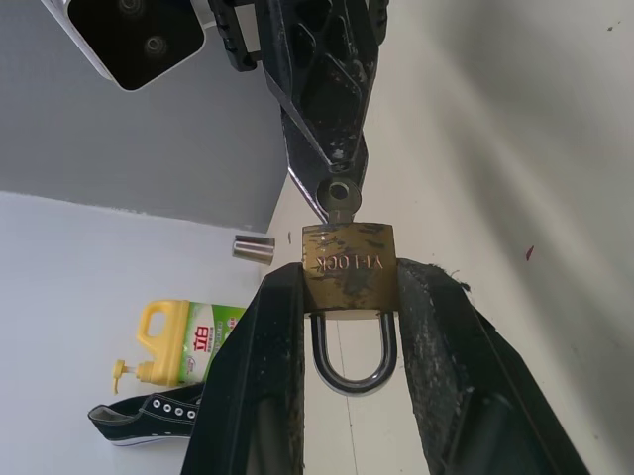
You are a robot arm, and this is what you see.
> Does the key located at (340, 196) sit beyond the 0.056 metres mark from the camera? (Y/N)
Y
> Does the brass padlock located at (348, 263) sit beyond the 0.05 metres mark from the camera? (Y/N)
Y
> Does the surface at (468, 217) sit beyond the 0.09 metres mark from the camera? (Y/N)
Y
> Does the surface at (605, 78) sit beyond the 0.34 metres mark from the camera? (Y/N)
N
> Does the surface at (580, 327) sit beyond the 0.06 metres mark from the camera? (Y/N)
Y
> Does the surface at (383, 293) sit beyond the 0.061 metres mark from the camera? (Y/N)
Y
